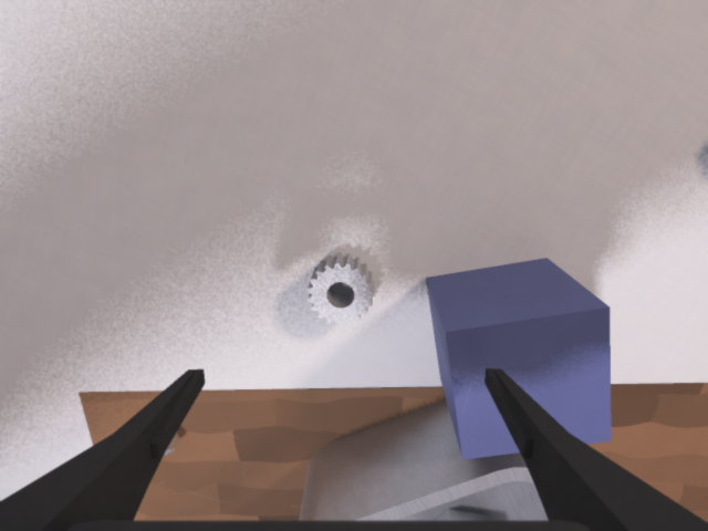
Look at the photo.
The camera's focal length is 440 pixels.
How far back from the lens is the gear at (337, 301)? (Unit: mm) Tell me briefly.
185 mm, roughly.
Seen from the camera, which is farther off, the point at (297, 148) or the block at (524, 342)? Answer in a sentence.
The point at (297, 148) is further.
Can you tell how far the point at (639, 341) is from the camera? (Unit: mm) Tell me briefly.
196 mm from the camera.
